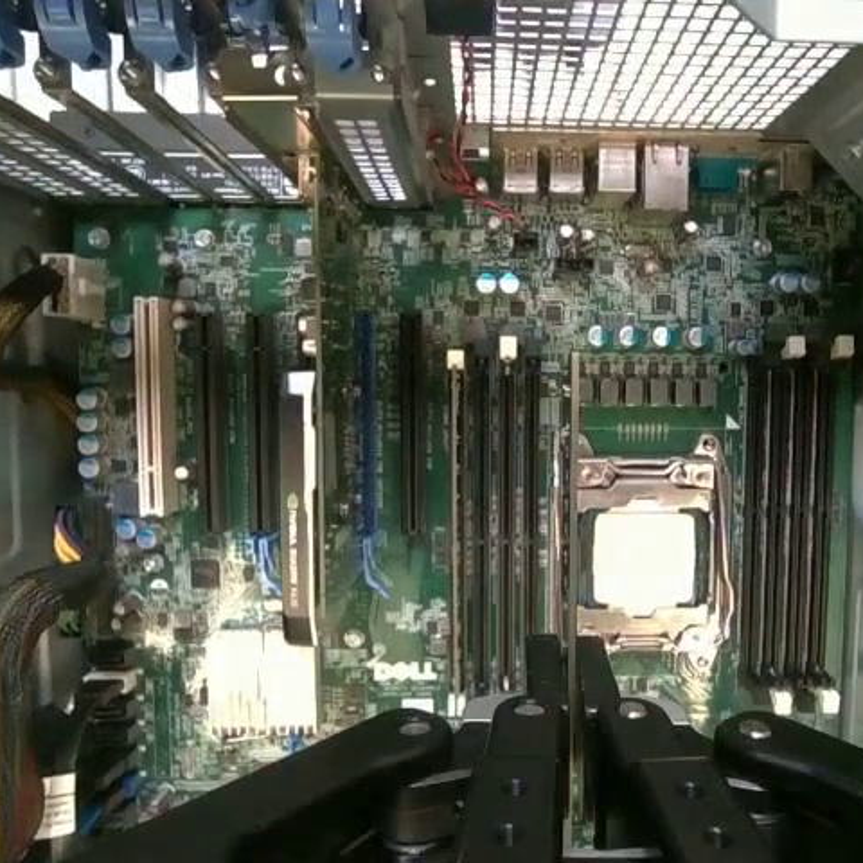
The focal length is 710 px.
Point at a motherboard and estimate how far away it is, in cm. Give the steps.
Pixel: (391, 444)
Endpoints: (112, 514), (847, 458)
Span in pixels = sqrt((847 - 112)**2 + (514 - 458)**2) = 737 px
Real span ~ 30.7 cm
Distance from the camera = focal length * real span / span in pixels = 710 * 30.7 / 737 = 29.6 cm
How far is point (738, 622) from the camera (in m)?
0.30
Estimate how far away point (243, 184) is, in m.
0.26
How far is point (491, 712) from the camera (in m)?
0.11
